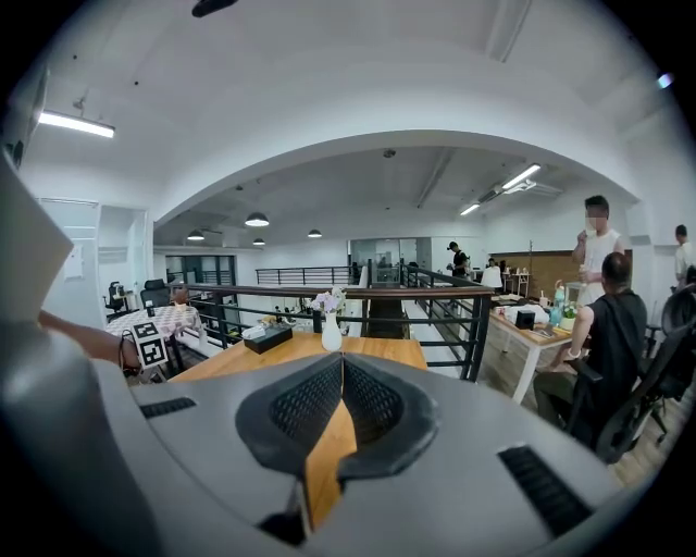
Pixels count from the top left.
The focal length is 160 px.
I'm trying to figure out if the point at (277, 304) or the point at (493, 273) is closer to the camera. Which? Format: JSON

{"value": "point at (493, 273)"}

Depth check: is the point at (231, 299) in front of the point at (480, 363) from the camera's point of view? Format: JSON

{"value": false}

Let me know the depth of the point at (225, 210). Report lengths in metres. Format: JSON

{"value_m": 5.23}

How far off is the point at (469, 374) from whoever took this picture in metres? Format: JSON

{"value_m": 1.04}

Estimate the distance from the camera to the point at (199, 329). Report lengths in metres. Format: JSON

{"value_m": 1.38}

